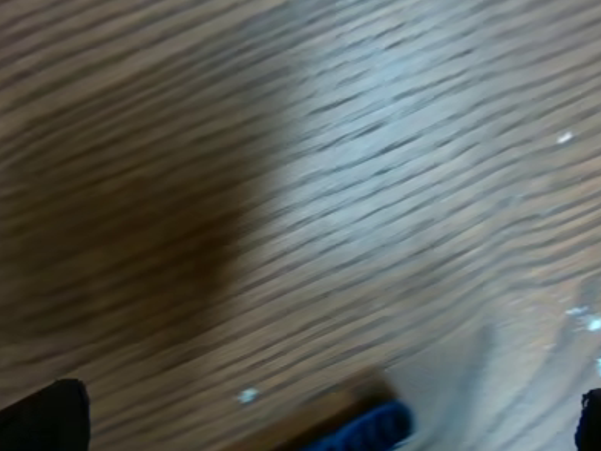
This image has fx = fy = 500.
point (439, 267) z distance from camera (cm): 12
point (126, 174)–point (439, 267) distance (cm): 8
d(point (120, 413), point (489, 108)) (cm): 12
